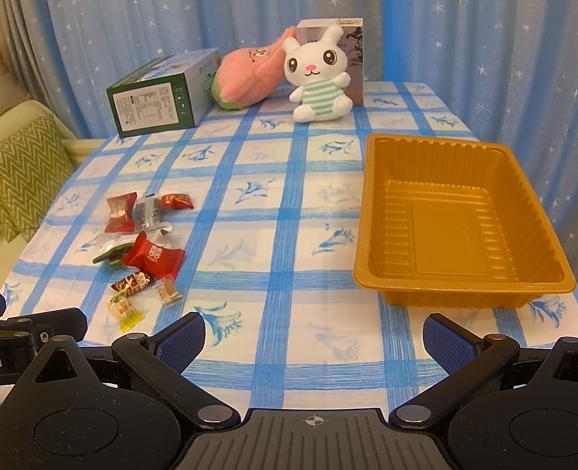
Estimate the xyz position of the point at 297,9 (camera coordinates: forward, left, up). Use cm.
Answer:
(80.3, -1.3, 63.1)

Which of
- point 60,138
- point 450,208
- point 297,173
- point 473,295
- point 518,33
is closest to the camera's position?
point 473,295

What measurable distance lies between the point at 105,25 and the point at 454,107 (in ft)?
4.049

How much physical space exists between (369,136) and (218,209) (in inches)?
9.30

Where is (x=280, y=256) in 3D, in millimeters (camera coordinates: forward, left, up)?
(398, 10, -25)

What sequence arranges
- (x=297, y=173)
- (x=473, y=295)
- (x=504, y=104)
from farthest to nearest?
1. (x=504, y=104)
2. (x=297, y=173)
3. (x=473, y=295)

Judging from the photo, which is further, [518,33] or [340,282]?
[518,33]

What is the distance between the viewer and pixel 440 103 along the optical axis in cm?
68.8

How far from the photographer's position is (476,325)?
0.963 ft

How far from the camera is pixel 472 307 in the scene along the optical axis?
12.04 inches

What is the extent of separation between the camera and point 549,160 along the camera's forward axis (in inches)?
31.37

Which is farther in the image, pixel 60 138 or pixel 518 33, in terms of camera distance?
pixel 60 138

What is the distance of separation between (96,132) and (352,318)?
58.83 inches

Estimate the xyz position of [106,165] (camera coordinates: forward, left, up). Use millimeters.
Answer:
(621, 377, 141)

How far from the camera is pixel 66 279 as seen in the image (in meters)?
0.404

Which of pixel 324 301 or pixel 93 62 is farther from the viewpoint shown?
pixel 93 62

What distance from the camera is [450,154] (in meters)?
0.438

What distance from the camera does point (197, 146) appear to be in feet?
2.051

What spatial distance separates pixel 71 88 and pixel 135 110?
909mm

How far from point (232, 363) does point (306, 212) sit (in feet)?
0.742

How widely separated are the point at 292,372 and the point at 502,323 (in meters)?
0.217

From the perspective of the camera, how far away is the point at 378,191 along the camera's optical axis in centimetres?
39.8

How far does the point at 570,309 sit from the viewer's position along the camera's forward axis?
278mm
